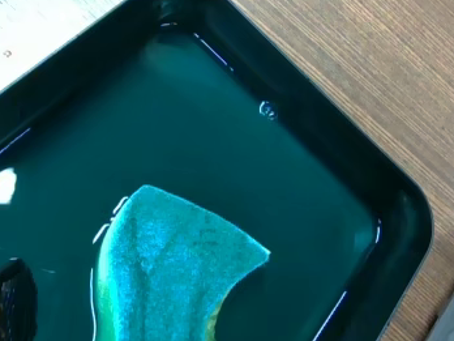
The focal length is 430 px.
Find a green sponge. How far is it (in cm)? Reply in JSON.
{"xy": [178, 255], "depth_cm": 17.5}
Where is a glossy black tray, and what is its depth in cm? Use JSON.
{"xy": [170, 103], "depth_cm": 22.6}
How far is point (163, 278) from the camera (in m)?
0.172
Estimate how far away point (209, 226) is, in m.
0.180
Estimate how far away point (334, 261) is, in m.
0.228
